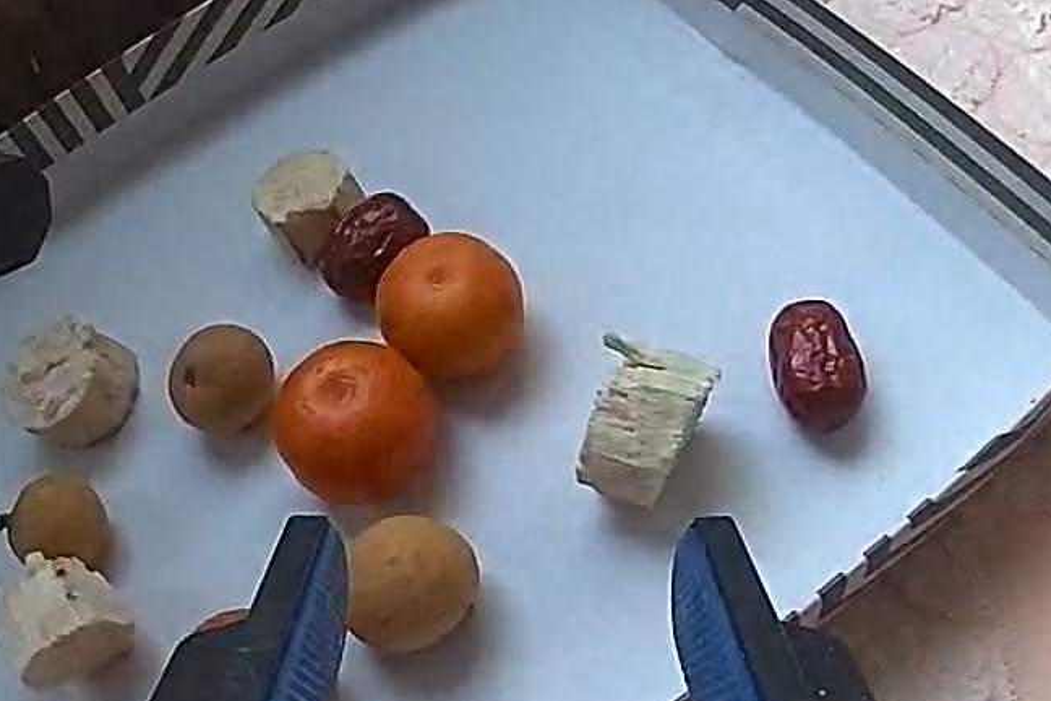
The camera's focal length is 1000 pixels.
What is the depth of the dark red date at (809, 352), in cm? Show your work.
True size ≈ 2.8 cm
Edge pixels: (790, 303), (840, 427)
Size in the image = √((840 - 790)² + (427 - 303)²) = 134 px
Depth = focal length · true size / size in the image = 1000 · 2.8 / 134 = 20.9 cm
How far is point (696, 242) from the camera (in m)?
0.237
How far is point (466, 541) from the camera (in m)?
0.190
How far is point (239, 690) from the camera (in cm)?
8.4
